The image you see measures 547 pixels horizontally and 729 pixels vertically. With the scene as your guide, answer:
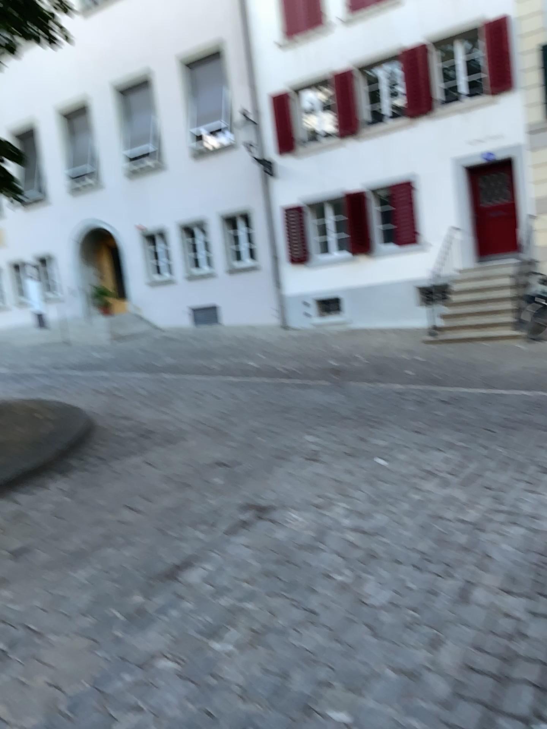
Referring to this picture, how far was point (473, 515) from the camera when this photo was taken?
3393mm

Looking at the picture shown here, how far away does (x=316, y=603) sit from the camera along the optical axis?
2521mm

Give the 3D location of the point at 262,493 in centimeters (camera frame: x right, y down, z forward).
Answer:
(-7, 89, 397)

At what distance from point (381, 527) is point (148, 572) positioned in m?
1.25

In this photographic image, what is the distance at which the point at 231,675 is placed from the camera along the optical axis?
209 centimetres

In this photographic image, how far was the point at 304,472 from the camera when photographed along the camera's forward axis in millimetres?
4355

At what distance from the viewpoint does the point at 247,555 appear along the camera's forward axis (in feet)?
9.94

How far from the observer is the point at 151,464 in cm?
476

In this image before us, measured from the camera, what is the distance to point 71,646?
232 centimetres

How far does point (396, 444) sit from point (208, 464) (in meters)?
1.52

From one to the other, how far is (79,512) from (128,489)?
0.45 m

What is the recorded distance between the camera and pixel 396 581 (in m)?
2.68

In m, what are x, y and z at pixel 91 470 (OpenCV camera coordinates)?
(-1.39, 0.87, 4.69)

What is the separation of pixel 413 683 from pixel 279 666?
0.45 meters

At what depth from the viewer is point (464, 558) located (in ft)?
9.40

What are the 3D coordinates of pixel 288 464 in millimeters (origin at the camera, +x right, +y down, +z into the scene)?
(117, 809, 4590)

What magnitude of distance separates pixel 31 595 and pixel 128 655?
775 millimetres
